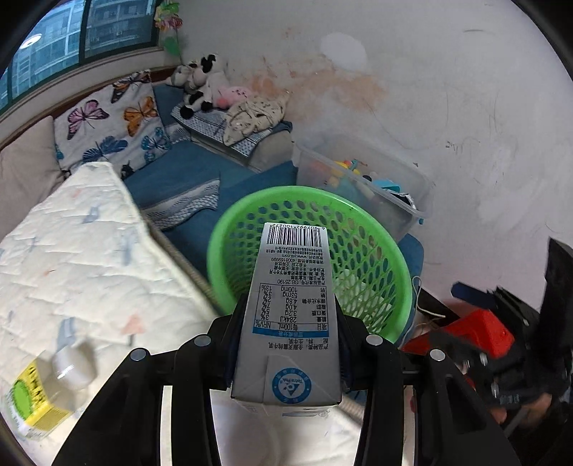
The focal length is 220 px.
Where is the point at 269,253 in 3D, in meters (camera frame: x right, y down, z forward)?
(-0.009, 0.006, 0.122)

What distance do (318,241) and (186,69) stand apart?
4.321 ft

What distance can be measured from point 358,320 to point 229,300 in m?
0.139

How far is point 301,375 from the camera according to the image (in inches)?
2.82

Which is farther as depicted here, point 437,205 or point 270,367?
point 437,205

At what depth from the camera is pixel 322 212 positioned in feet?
1.213

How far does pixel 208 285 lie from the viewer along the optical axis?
229mm

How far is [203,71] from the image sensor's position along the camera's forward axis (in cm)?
81.2

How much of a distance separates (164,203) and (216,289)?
672mm

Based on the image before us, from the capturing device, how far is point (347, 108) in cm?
72.2

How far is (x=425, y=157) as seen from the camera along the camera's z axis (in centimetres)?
64.1

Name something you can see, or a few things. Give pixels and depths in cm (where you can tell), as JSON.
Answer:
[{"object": "bottle", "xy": [47, 387]}, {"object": "milk carton", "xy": [290, 315], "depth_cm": 9.3}, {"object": "green basket", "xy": [376, 229], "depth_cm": 33.2}, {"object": "mattress", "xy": [72, 251]}]

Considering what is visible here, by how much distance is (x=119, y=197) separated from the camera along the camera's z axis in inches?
10.80

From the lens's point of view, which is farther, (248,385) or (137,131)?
(137,131)

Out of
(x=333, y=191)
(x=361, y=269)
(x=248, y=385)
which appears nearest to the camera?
(x=248, y=385)

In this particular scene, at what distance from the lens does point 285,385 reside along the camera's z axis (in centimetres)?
6.9

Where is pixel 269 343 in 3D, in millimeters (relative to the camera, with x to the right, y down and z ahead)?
(-7, 40, 83)

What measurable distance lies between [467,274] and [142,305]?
1.110m
